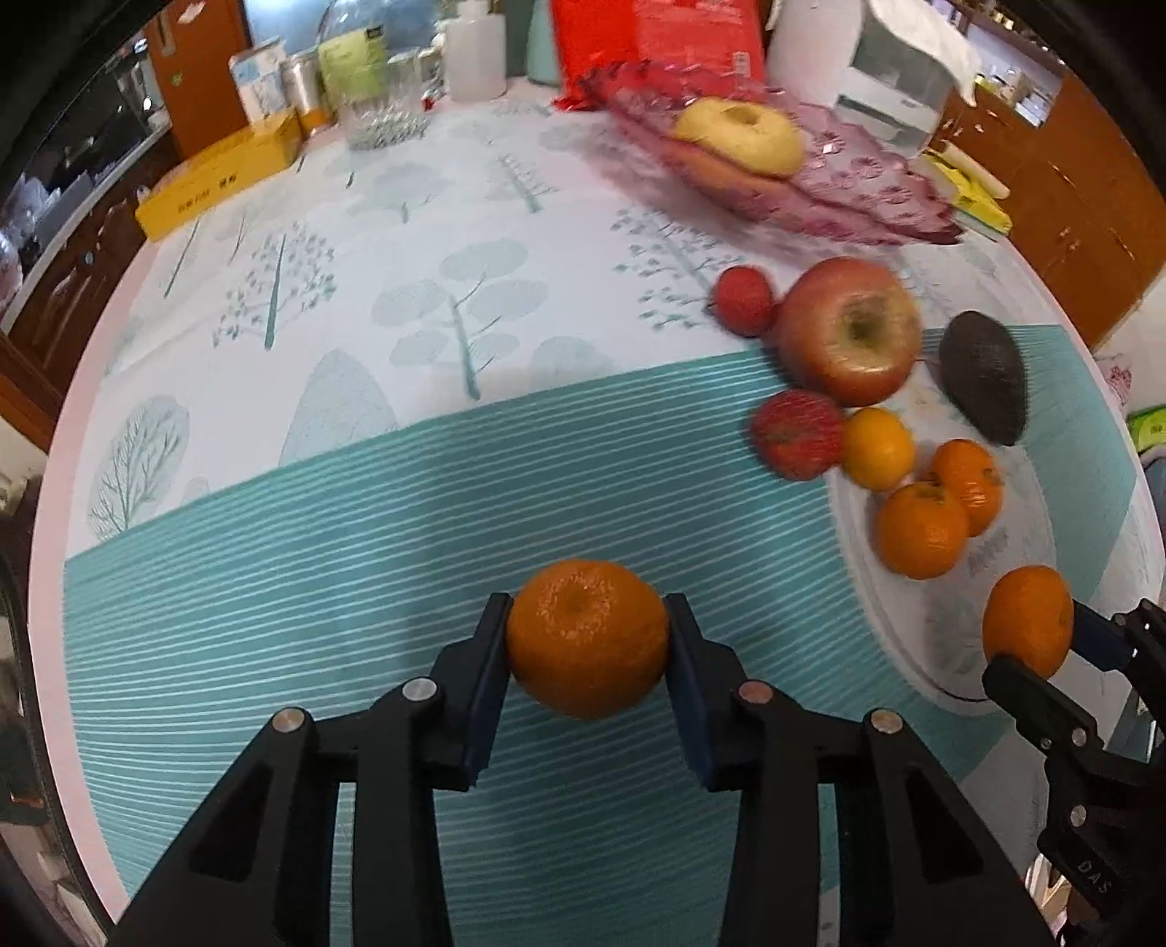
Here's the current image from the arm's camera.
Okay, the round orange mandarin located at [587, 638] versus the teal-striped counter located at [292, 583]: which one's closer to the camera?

I'd say the round orange mandarin.

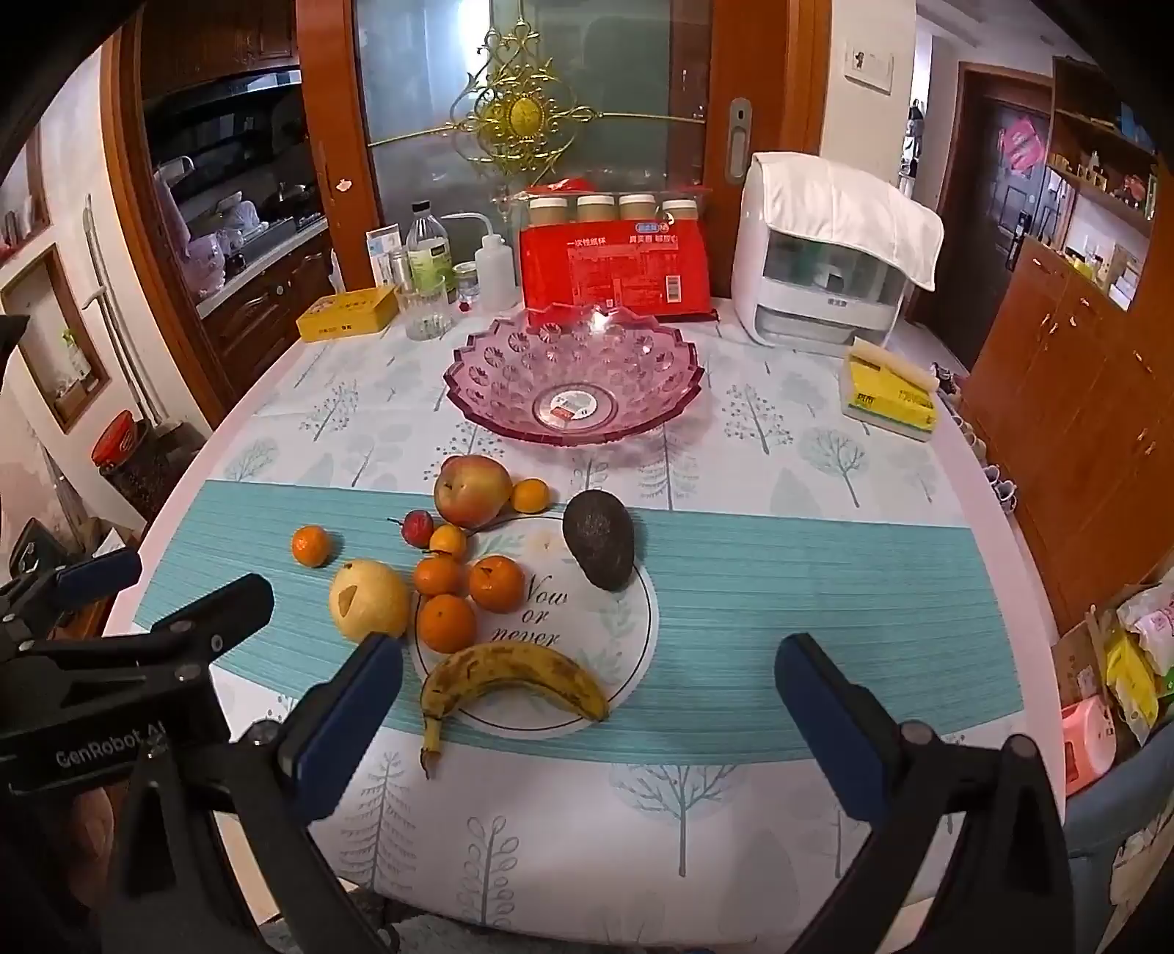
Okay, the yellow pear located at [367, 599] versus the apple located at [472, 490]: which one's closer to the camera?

I'd say the yellow pear.

